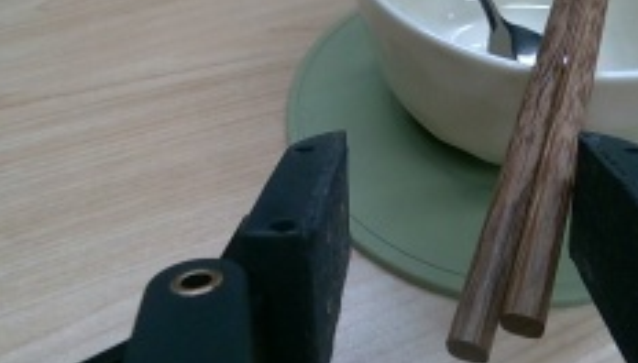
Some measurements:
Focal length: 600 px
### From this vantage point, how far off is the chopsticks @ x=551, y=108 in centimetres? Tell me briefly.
The camera is 10.2 centimetres from the chopsticks @ x=551, y=108.

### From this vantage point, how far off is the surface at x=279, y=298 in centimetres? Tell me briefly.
The camera is 7.7 centimetres from the surface at x=279, y=298.

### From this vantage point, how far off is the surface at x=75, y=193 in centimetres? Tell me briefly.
The camera is 20.9 centimetres from the surface at x=75, y=193.

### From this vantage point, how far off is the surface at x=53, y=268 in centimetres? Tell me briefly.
The camera is 19.2 centimetres from the surface at x=53, y=268.

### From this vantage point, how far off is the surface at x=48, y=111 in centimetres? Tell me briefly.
The camera is 23.4 centimetres from the surface at x=48, y=111.

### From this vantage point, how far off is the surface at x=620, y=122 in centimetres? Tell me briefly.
The camera is 14.1 centimetres from the surface at x=620, y=122.

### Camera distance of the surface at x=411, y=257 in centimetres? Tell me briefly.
That's 17.9 centimetres.

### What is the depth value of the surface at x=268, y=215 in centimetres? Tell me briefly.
Close to 7.9 centimetres.

